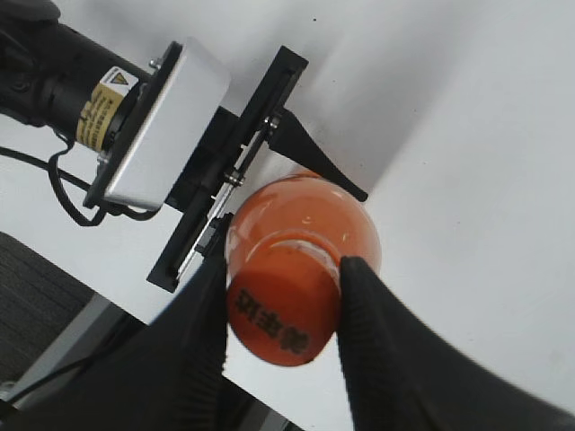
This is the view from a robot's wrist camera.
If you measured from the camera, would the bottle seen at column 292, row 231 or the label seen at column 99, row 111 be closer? bottle
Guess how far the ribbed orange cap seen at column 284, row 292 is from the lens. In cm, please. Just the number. 10.3
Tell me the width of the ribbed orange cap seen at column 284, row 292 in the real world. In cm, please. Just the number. 2.7
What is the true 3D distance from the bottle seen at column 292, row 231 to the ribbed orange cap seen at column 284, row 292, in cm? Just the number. 2.9
